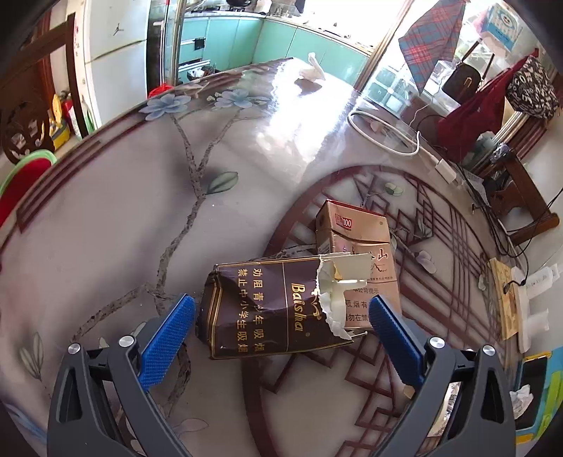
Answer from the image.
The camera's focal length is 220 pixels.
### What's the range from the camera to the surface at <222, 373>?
about 9.9 centimetres

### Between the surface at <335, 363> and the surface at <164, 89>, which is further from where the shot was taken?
the surface at <164, 89>

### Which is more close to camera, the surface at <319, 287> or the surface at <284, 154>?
the surface at <319, 287>

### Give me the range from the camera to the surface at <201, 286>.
about 12.0 centimetres

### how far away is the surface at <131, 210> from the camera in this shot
about 12.8 centimetres

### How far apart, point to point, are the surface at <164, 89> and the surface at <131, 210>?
about 150.3 centimetres

